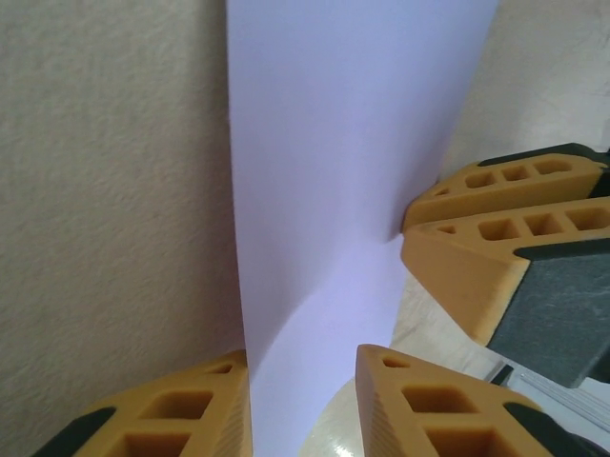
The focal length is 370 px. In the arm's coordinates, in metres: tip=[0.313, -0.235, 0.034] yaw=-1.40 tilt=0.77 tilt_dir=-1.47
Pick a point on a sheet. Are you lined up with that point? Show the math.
Sheet: pixel (334, 143)
Where the gripper would land, going straight down: (264, 328)
Gap right in the picture ~ 0.025 m
Gap up in the picture ~ 0.049 m
Picture right, in the arm's axes = (cos(yaw), sin(yaw)) = (cos(-1.40), sin(-1.40)) = (0.170, -0.985)
Picture up, in the arm's axes = (-sin(yaw), cos(yaw)) = (0.985, 0.170)
Move = gap right * picture right + gap up * picture up = 0.025 * (0.170, -0.985) + 0.049 * (0.985, 0.170) = (0.053, -0.016) m
New position = tip + move = (0.313, -0.235) + (0.053, -0.016) = (0.366, -0.251) m
Distance to move = sqrt(0.053**2 + (-0.016)**2) = 0.055 m
Lined up (within 0.02 m)? 0.055 >= 0.02, so no
